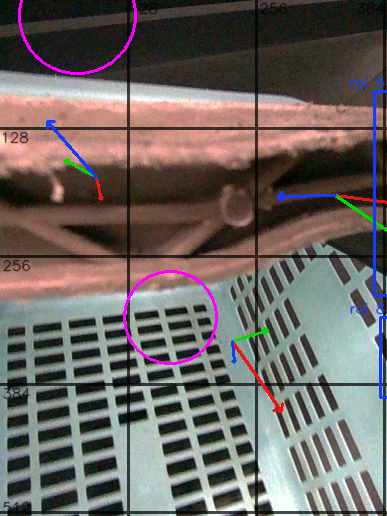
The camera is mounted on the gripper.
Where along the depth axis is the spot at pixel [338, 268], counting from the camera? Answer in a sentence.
From the lens, the spot at pixel [338, 268] is about 26.4 centimetres away.
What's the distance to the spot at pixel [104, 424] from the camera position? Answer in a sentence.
The z-distance from the camera to the spot at pixel [104, 424] is 31.4 centimetres.
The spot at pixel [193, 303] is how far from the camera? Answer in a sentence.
From where the picture was taken, the spot at pixel [193, 303] is about 37.9 centimetres away.
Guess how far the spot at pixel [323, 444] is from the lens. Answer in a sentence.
The spot at pixel [323, 444] is at a depth of 29.4 centimetres.
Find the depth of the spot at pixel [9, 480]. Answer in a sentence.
The picture puts the spot at pixel [9, 480] at a depth of 27.7 centimetres.
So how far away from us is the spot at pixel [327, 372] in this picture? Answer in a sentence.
The spot at pixel [327, 372] has a depth from the camera of 28.3 centimetres.
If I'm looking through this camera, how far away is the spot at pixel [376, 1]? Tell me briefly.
The depth of the spot at pixel [376, 1] is 69.4 centimetres.
